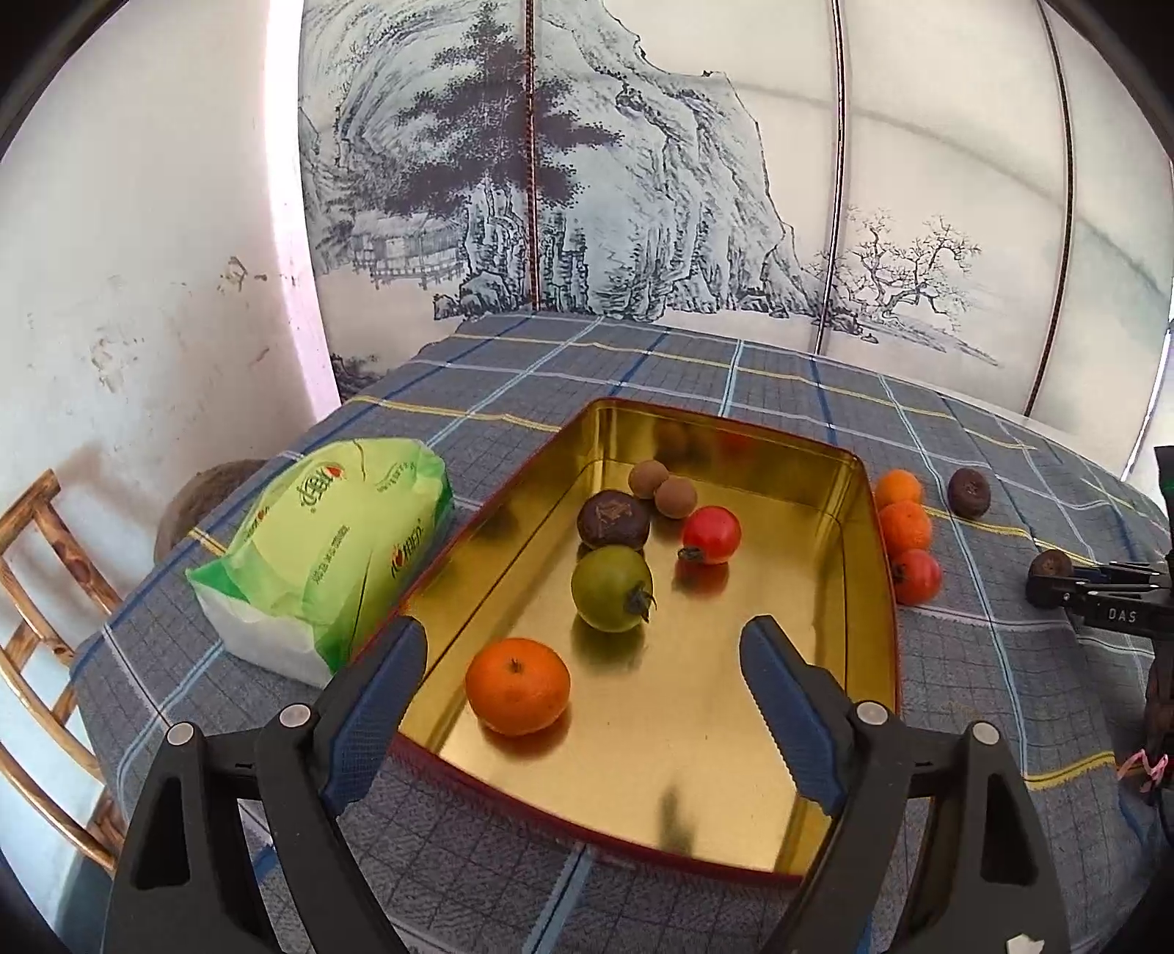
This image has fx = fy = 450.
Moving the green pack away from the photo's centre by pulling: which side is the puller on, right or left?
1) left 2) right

1

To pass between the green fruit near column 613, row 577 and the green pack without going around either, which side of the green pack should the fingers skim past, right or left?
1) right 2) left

1

